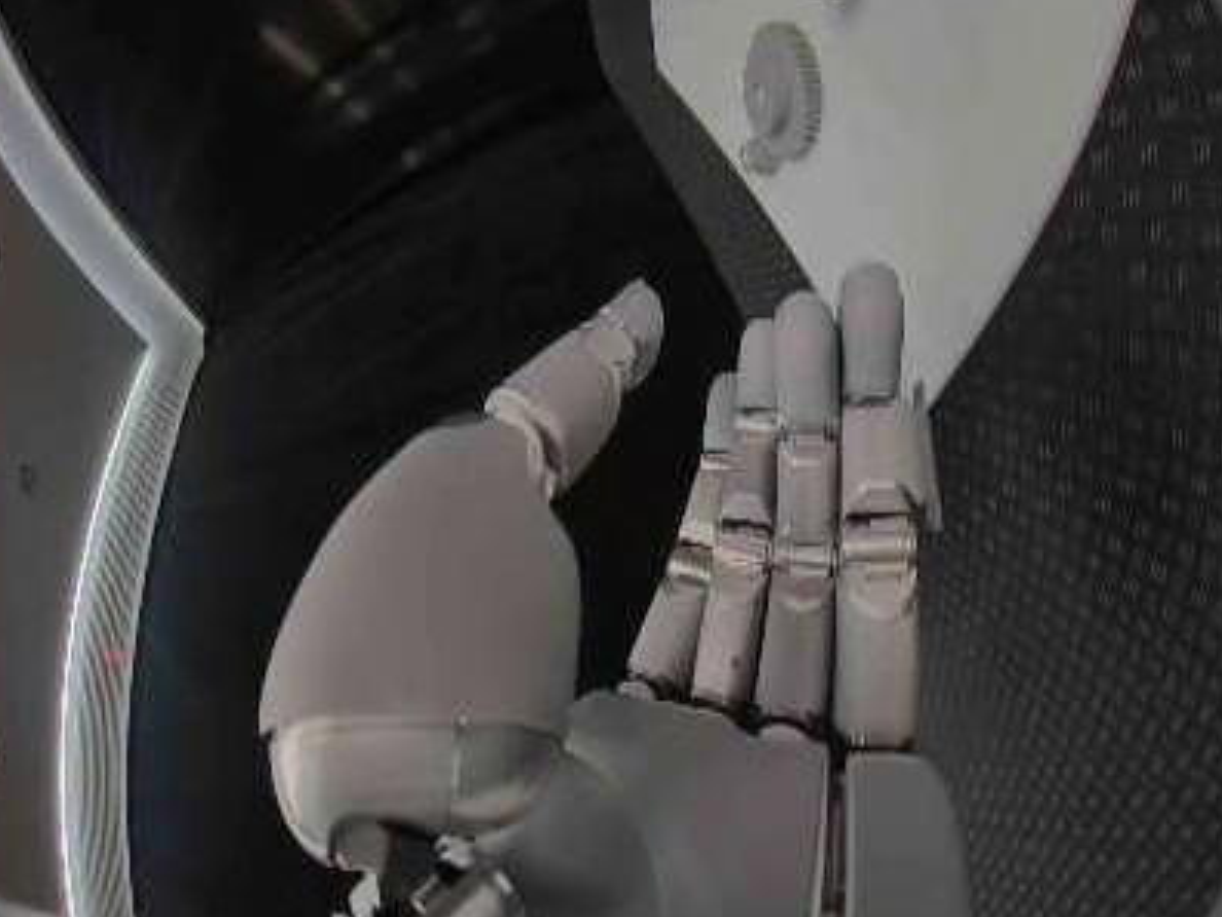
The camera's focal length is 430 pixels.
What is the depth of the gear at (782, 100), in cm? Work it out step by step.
Actual size ~ 6.3 cm
Endpoints: (781, 166), (785, 24)
Size in the image = sqrt((785 - 781)**2 + (166 - 24)**2) = 142 px
Distance from the camera = focal length * actual size / size in the image = 430 * 6.3 / 142 = 19.1 cm
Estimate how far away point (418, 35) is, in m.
0.913
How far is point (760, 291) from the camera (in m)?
0.338
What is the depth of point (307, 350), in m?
1.124
